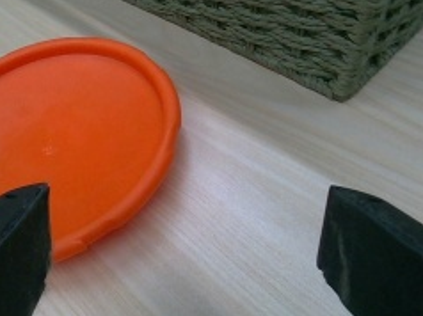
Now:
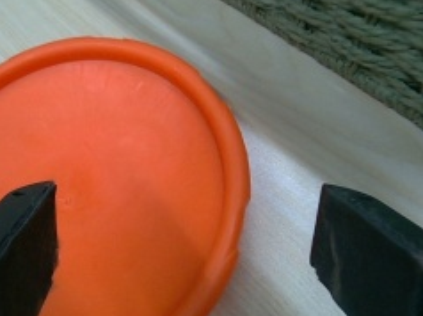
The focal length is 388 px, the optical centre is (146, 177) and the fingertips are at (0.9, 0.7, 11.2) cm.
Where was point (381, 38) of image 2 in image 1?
[261, 21]
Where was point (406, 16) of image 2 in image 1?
[270, 3]
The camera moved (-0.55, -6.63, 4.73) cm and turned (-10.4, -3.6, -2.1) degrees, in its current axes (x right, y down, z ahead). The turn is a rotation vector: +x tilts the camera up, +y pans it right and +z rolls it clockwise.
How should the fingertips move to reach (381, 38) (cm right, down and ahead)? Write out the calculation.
Match in image 1: (261, 21)
Lens distortion: small
Corrected for the turn = (261, 21) rotated by (10.4, 3.6, 2.1) degrees = (309, -68)
Parallax in y = -68 − 38 = -106 px
Pixels from centre = -68 − 177 = -245 px
Depth = (focal length × move down − pixels from centre × move ahead) ÷ parallax = (388 × (-6.63) − (-245) × 4.73) ÷ (-106) = (-2572.44 − (-1158.85)) ÷ (-106) = -1413.59 ÷ (-106) = 13.3 cm
Right of the camera = (x − centre x) × depth ÷ focal length = (381 − 146) × 13.3 ÷ 388 = 8.1 cm
Down from the camera = (y − centre y) × depth ÷ focal length = (38 − 177) × 13.3 ÷ 388 = -4.8 cm
From the fingertips = (right, down, depth) − fingertips = (8.1, -4.8, 13.3) − (0.9, 0.7, 11.2) = (7.2, -5.5, 2.1) cm
Between the fingers? no
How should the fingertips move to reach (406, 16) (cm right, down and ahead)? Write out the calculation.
Match in image 1: (270, 3)
Lens distortion: small
Corrected for the turn = (270, 3) rotated by (10.4, 3.6, 2.1) degrees = (321, -90)
Parallax in y = -90 − 16 = -106 px
Pixels from centre = -90 − 177 = -267 px
Depth = (focal length × move down − pixels from centre × move ahead) ÷ parallax = (388 × (-6.63) − (-267) × 4.73) ÷ (-106) = (-2572.44 − (-1262.91)) ÷ (-106) = -1309.53 ÷ (-106) = 12.4 cm
Right of the camera = (x − centre x) × depth ÷ focal length = (406 − 146) × 12.4 ÷ 388 = 8.3 cm
Down from the camera = (y − centre y) × depth ÷ focal length = (16 − 177) × 12.4 ÷ 388 = -5.1 cm
From the fingertips = (right, down, depth) − fingertips = (8.3, -5.1, 12.4) − (0.9, 0.7, 11.2) = (7.4, -5.8, 1.2) cm
Between the fingers? no
